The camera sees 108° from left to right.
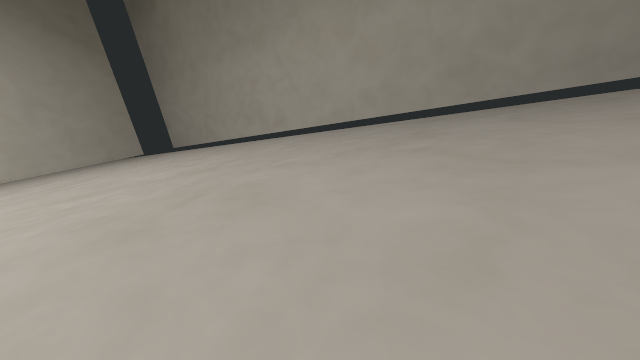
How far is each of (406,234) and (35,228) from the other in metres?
1.085

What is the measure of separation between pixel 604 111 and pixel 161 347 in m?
1.562

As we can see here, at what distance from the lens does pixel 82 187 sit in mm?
1521

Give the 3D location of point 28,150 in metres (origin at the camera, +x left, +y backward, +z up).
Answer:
(5.252, -4.218, 0.531)

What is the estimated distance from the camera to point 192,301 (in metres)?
0.278

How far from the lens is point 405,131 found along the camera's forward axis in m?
1.423

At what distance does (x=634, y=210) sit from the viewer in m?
0.299

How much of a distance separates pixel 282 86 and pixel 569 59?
3.836 metres

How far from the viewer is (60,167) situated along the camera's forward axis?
4.554 metres

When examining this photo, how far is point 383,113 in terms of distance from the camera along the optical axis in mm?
3598

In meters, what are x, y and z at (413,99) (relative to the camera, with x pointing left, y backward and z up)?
(-1.334, -3.339, 1.148)

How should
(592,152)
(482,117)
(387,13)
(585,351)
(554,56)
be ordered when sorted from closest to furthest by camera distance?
1. (585,351)
2. (592,152)
3. (482,117)
4. (554,56)
5. (387,13)

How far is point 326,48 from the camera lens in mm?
3704

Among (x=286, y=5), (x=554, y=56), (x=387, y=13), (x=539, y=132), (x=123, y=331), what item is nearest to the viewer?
(x=123, y=331)

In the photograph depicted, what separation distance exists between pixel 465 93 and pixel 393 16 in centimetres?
140.4

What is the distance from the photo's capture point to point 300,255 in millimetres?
332

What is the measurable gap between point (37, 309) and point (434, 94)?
3.726 metres

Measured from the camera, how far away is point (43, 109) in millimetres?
4377

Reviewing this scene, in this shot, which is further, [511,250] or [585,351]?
[511,250]

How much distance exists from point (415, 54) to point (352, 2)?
1.182m

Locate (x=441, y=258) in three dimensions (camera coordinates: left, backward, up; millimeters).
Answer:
(-143, -275, -92)

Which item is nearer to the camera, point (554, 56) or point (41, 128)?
point (554, 56)

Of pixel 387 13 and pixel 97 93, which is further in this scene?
pixel 97 93
